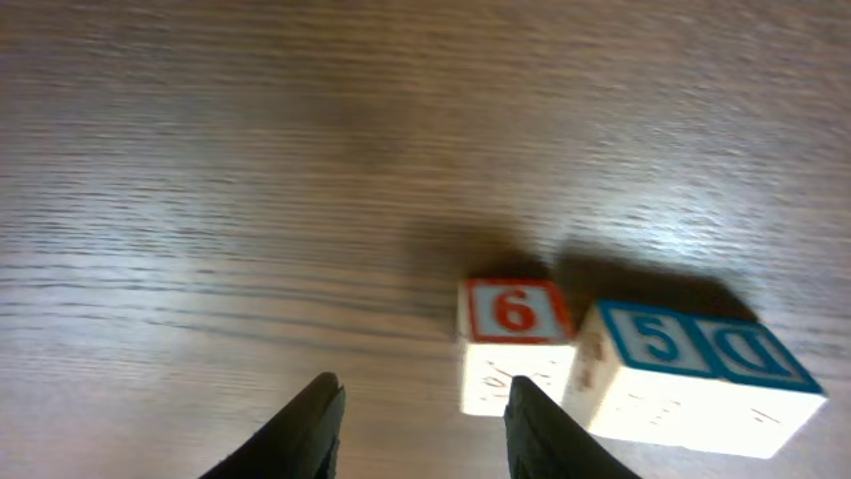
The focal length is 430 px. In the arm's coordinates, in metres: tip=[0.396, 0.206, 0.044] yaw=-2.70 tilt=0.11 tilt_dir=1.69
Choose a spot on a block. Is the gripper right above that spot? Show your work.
Block: at (515, 325)
Where the gripper would land: (427, 267)
Offset right in the image ≈ 0.025 m
Offset up in the image ≈ -0.004 m
Image right, in the arm's axes = (cos(yaw), sin(yaw)) = (cos(-2.70), sin(-2.70)) = (-0.904, -0.427)
Image up, in the arm's axes = (-sin(yaw), cos(yaw)) = (0.427, -0.904)
Move = offset right · image right + offset up · image up = 0.025 · (-0.904, -0.427) + (-0.004) · (0.427, -0.904) = (-0.024, -0.007) m
Goal = tip + move = (0.396, 0.206) + (-0.024, -0.007) = (0.372, 0.199) m
Distance to move = √((-0.024)² + (-0.007)²) = 0.025 m
Lined up (within 0.02 m)? 0.025 ≥ 0.02, so no
